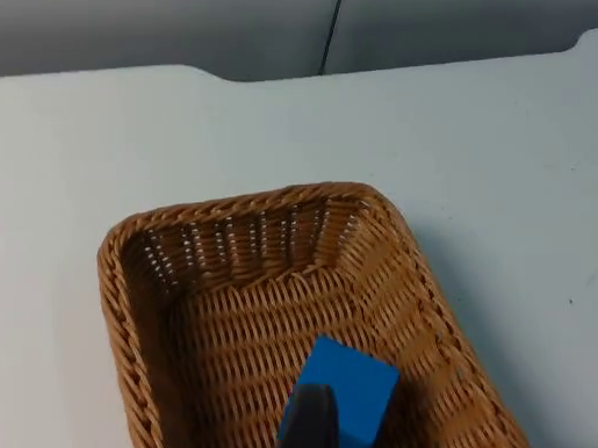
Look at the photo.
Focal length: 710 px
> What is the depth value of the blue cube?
40.1 centimetres
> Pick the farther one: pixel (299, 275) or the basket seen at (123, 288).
pixel (299, 275)
